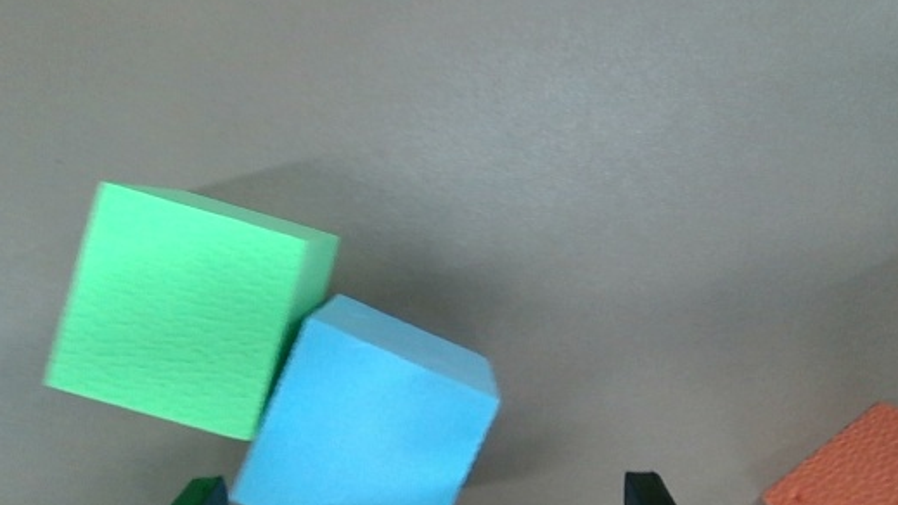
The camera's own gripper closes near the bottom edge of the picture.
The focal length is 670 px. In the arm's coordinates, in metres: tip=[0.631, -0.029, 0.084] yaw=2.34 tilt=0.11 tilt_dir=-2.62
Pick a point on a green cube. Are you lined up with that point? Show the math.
Green cube: pixel (196, 287)
Spot straight below the gripper: (430, 447)
Gap right in the picture ≈ -0.066 m
Gap up in the picture ≈ 0.047 m
Picture right, in the arm's axes = (cos(yaw), sin(yaw)) = (cos(2.34), sin(2.34)) = (-0.696, 0.718)
Picture up, in the arm's axes = (-sin(yaw), cos(yaw)) = (-0.718, -0.696)
Move = gap right · picture right + gap up · picture up = -0.066 · (-0.696, 0.718) + 0.047 · (-0.718, -0.696) = (0.012, -0.080) m
New position = tip + move = (0.631, -0.029) + (0.012, -0.080) = (0.643, -0.109) m
Distance to move = √(0.012² + (-0.080)²) = 0.081 m
Lined up (within 0.02 m)? 0.081 ≥ 0.02, so no
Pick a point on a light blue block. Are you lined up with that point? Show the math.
Light blue block: pixel (381, 412)
Spot straight below the gripper: (430, 447)
Gap right in the picture ≈ -0.014 m
Gap up in the picture ≈ 0.010 m
Picture right, in the arm's axes = (cos(yaw), sin(yaw)) = (cos(2.34), sin(2.34)) = (-0.696, 0.718)
Picture up, in the arm's axes = (-sin(yaw), cos(yaw)) = (-0.718, -0.696)
Move = gap right · picture right + gap up · picture up = -0.014 · (-0.696, 0.718) + 0.010 · (-0.718, -0.696) = (0.003, -0.017) m
New position = tip + move = (0.631, -0.029) + (0.003, -0.017) = (0.634, -0.046) m
Distance to move = √(0.003² + (-0.017)²) = 0.017 m
Lined up (within 0.02 m)? 0.017 < 0.02, so yes
